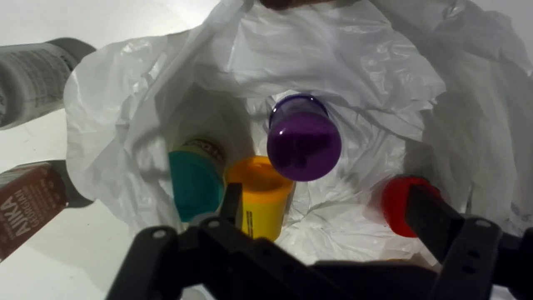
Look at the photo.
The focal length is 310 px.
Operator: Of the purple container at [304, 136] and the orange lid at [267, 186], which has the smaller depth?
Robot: Of the orange lid at [267, 186] and the purple container at [304, 136], the one nearer the lens is the purple container.
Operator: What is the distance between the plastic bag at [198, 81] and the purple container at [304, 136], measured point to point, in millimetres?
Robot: From the plastic bag at [198, 81] to the purple container at [304, 136] it is 90 mm.
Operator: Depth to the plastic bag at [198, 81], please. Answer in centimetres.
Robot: Along the camera's viewing axis, the plastic bag at [198, 81] is 22 cm out.
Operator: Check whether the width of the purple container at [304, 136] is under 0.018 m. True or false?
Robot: false
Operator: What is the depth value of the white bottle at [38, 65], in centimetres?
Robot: The estimated depth of the white bottle at [38, 65] from the camera is 19 cm.
